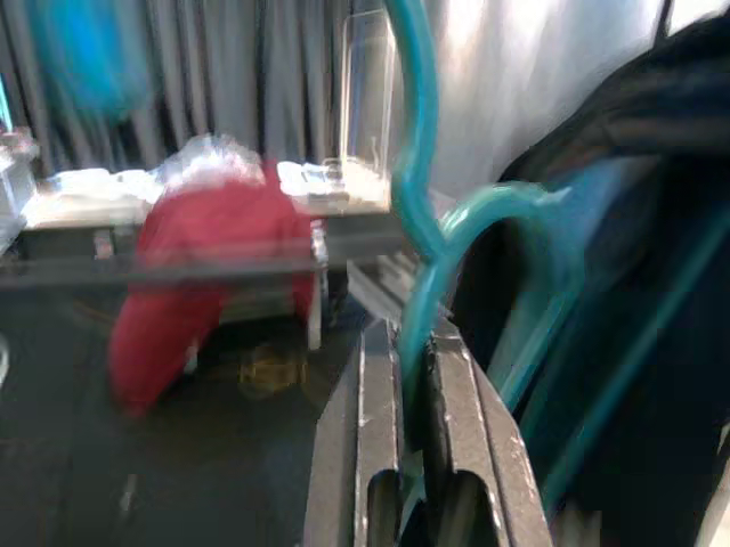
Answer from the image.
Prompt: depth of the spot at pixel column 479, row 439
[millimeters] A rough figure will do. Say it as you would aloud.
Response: seventy-one millimetres

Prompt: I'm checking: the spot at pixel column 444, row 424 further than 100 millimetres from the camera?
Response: no

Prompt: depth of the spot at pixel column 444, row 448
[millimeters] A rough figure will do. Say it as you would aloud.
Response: seventy-two millimetres

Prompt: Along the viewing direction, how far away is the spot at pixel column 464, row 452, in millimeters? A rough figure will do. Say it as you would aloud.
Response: sixty-nine millimetres

